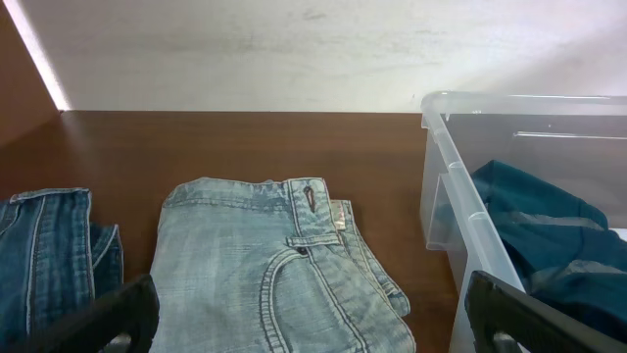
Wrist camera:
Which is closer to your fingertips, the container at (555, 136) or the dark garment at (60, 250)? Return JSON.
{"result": "dark garment"}
